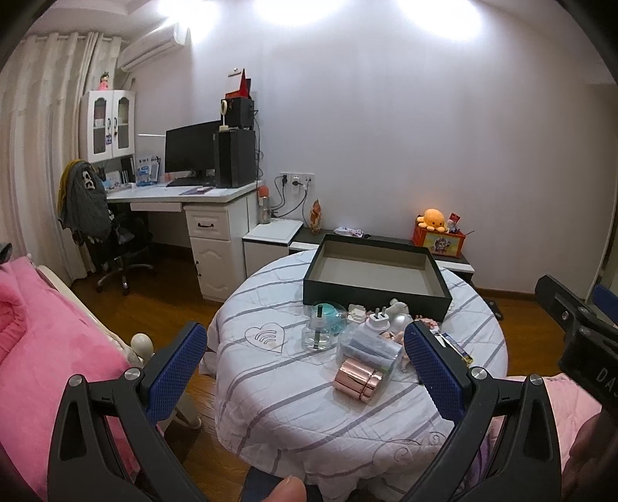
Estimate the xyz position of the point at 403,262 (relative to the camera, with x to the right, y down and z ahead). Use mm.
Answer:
(265, 21, 595)

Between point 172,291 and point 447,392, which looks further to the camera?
point 172,291

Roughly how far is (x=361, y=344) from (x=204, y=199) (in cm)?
119.0

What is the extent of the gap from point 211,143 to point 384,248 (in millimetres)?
1431

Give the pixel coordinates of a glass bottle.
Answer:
(320, 328)

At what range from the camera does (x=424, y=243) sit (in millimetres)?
1372

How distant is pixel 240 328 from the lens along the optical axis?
37.3cm

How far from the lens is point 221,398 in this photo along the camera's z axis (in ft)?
0.982

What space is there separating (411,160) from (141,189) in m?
2.087

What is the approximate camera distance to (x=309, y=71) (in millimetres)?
1262

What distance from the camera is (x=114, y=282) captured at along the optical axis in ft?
5.200

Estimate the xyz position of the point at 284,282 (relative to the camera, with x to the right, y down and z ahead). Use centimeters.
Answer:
(-4.0, 5.9, 50.8)

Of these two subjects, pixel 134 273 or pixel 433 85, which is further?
pixel 134 273

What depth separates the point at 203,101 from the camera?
1490mm

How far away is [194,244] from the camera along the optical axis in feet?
4.481

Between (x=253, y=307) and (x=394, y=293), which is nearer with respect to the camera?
(x=394, y=293)

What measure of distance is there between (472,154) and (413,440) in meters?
1.728

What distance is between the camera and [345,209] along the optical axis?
1624mm
